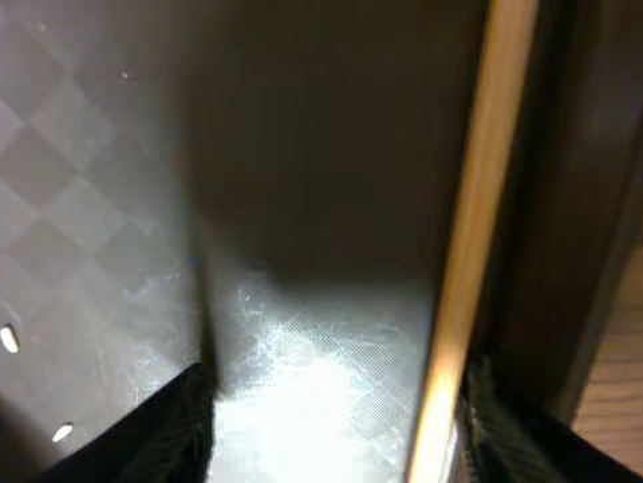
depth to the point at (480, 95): 76 mm.
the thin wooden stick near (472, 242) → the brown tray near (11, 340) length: 103 mm.
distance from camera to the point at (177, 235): 88 mm.
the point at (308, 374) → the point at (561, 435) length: 52 mm.
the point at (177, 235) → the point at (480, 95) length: 63 mm.
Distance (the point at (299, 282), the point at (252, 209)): 18 mm.
